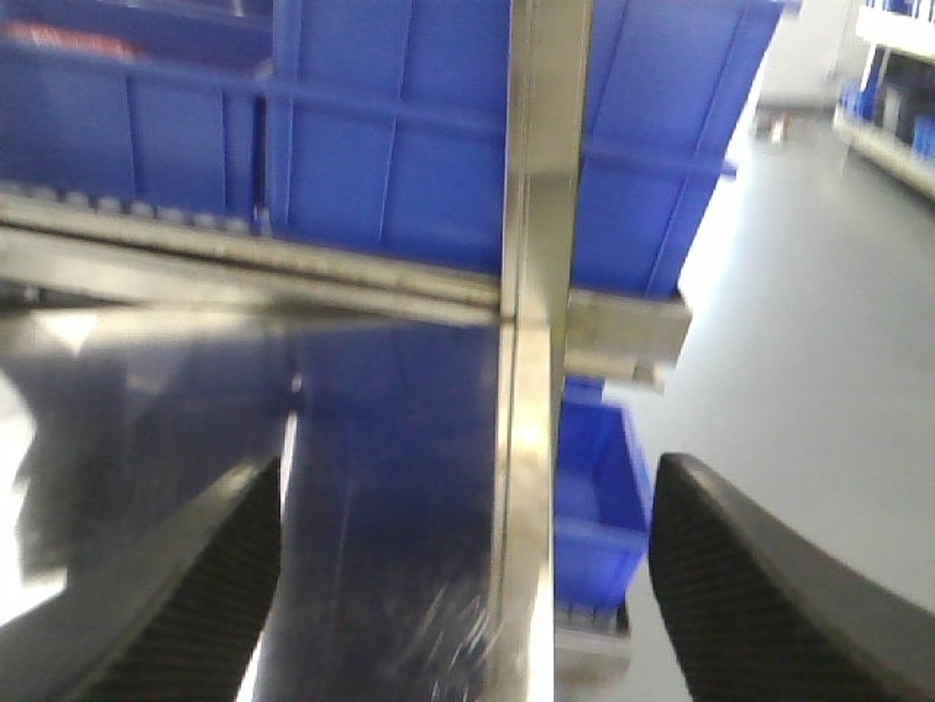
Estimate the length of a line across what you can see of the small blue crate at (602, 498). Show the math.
Physical size ≈ 34.4 cm
Edges: (597, 608), (607, 405)
Size in pixels = √((607 - 597)² + (608 - 405)²) = 203 px
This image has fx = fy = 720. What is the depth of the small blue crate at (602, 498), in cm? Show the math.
Distance from the camera = focal length × physical size / size in pixels = 720 × 34.4 / 203 = 122.0 cm
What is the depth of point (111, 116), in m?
0.79
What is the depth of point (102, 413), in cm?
56.7
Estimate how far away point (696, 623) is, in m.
0.10
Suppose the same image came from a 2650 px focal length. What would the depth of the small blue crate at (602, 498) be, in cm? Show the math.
Distance from the camera = focal length × physical size / size in pixels = 2650 × 34.4 / 203 = 449.1 cm
